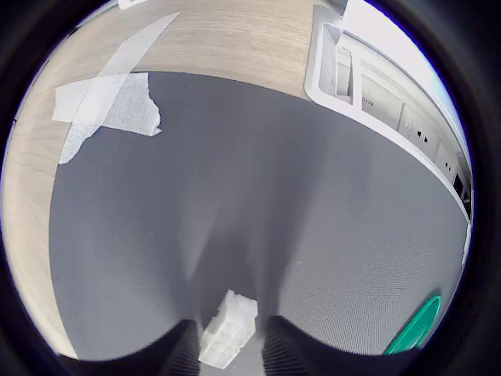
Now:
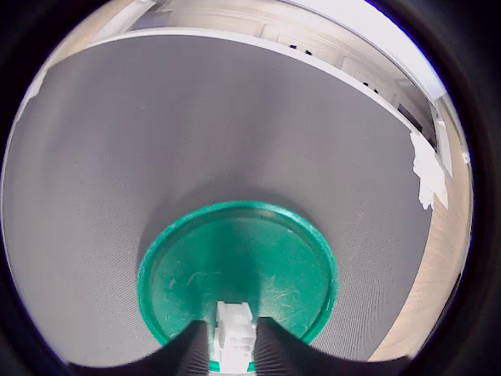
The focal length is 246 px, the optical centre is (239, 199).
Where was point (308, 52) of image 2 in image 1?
[425, 139]
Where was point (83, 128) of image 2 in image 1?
[379, 280]
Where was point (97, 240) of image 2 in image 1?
[369, 351]
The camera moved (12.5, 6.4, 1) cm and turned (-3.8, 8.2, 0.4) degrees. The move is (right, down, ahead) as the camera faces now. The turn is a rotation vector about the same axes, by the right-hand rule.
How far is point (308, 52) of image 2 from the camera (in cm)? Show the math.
Match in image 1: (425, 139)
Lens distortion: too large to triangulate
Depth ≈ 18.4 cm
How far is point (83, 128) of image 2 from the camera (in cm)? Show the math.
Match in image 1: (379, 280)
Lens distortion: too large to triangulate
Depth ≈ 8.2 cm
